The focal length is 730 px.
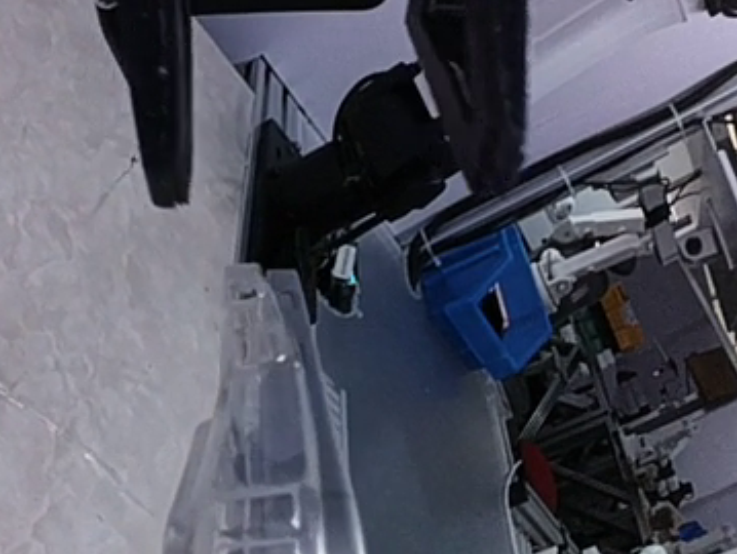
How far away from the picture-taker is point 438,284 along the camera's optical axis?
834 millimetres

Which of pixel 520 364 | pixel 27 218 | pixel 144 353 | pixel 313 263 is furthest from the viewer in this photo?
pixel 520 364

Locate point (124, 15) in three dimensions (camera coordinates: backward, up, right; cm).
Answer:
(-11.0, 4.4, -4.0)

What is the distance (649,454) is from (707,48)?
126.27 inches

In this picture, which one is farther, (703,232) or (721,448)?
(721,448)

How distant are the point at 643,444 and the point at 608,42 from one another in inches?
137.81

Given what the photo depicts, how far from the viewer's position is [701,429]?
140.84 inches

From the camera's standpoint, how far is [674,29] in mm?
693

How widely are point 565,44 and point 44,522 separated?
41.2cm

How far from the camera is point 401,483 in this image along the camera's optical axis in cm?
54.5

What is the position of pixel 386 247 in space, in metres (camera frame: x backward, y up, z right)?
(-0.786, 0.032, 0.020)

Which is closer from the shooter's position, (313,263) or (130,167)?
(130,167)

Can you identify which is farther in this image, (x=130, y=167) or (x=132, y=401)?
(x=130, y=167)

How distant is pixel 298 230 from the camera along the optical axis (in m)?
0.522

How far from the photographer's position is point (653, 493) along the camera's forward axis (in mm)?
3477

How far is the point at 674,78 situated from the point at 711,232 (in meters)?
0.252

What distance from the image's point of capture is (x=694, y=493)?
3413 mm

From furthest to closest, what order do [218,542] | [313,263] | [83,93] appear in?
[313,263], [83,93], [218,542]

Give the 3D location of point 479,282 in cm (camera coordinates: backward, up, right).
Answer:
(-81.9, -0.6, 12.6)

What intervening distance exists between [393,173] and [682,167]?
484 mm

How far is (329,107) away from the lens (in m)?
0.754

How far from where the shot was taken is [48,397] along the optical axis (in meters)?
0.257

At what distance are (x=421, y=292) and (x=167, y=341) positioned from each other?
20.26 inches
